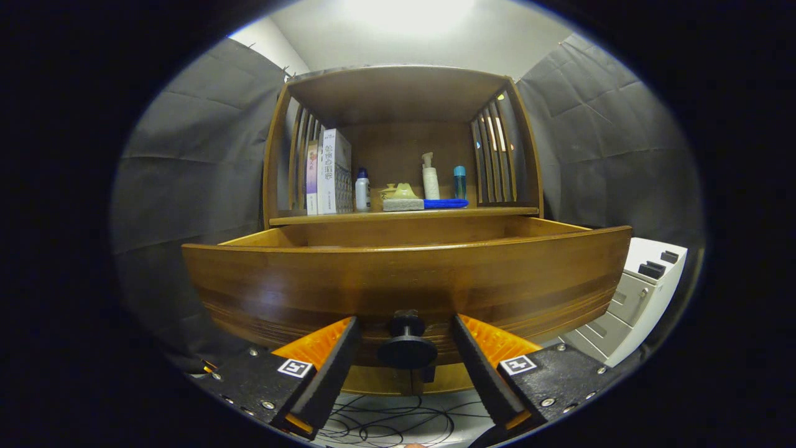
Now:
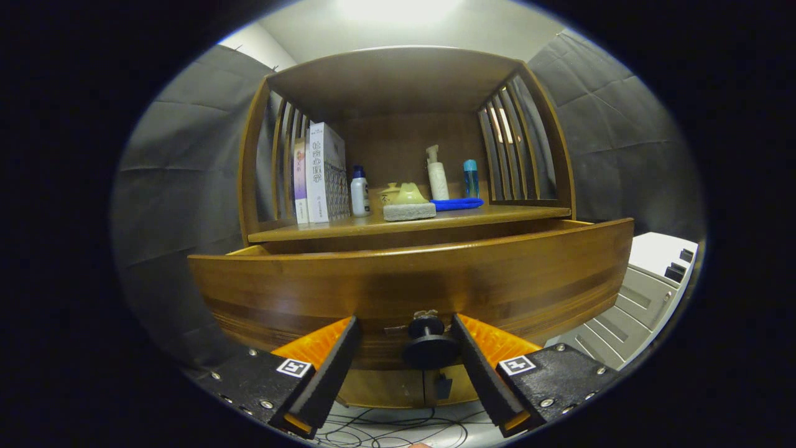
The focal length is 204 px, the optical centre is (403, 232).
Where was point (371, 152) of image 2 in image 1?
[374, 155]
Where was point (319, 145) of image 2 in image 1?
[331, 148]
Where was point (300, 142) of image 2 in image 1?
[313, 144]
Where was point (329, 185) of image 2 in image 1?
[338, 182]
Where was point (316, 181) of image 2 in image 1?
[327, 178]
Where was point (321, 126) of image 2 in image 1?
[333, 131]
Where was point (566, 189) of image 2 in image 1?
[536, 193]
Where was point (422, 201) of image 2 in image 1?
[413, 197]
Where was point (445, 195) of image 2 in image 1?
[436, 196]
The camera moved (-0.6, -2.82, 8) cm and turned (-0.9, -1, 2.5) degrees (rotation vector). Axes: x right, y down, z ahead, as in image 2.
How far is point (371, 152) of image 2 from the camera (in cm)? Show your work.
Match in image 1: (374, 155)
Lens distortion: too large to triangulate
Depth by eye: about 57.2 cm
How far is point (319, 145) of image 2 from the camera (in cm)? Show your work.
Match in image 1: (331, 148)
Lens distortion: too large to triangulate
Depth by eye: about 36.4 cm
